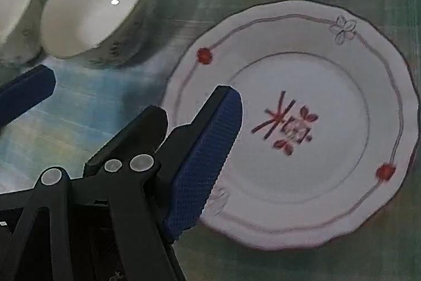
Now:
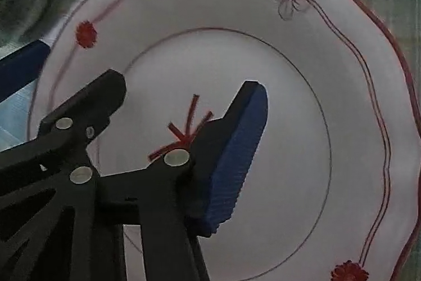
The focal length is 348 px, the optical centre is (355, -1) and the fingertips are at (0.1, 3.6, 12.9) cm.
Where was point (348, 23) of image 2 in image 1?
[378, 45]
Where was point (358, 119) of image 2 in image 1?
[384, 93]
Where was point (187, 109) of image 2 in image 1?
[278, 99]
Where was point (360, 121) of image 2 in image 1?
[384, 93]
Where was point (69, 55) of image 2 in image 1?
[192, 68]
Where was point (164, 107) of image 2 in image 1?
[261, 99]
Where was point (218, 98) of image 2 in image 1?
[298, 91]
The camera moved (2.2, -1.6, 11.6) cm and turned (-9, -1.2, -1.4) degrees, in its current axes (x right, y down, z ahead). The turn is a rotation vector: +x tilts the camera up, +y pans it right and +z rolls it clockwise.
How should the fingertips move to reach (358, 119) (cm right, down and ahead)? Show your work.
In image 1: (384, 93)
Lens distortion: small
Corrected for the turn = (384, 93) rotated by (9, 1.2, 1.4) degrees = (389, 37)
Shift in y = 37 - 119 = -82 px
Pixels from centre = 37 - (-1) = 38 px
Depth = (focal length * move down - pixels from centre * move ahead) / shift = (348 * (-1.6) - 38 * 11.6) / (-82) = (-556.8 - 440.8) / (-82) = -997.6 / (-82) = 12.2 cm
Right of the camera: about 0.1 cm
Down from the camera: about 4.4 cm
From the fingertips = (right, down, depth) - fingertips = (0.1, 4.4, 12.2) - (0.1, 3.6, 12.9) = (0.0, 0.8, -0.7) cm
If I closed now, would that point be between the fingertips? yes
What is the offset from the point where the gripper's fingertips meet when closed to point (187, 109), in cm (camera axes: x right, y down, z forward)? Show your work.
In image 1: (278, 99)
Lens distortion: too large to triangulate
Estimated depth: about 13.4 cm
Right of the camera: about -7.4 cm
Down from the camera: about 4.8 cm
From the fingertips = (right, down, depth) - fingertips = (-7.4, 4.8, 13.4) - (0.1, 3.6, 12.9) = (-7.5, 1.2, 0.5) cm
If I closed now, would that point be between the fingertips? no
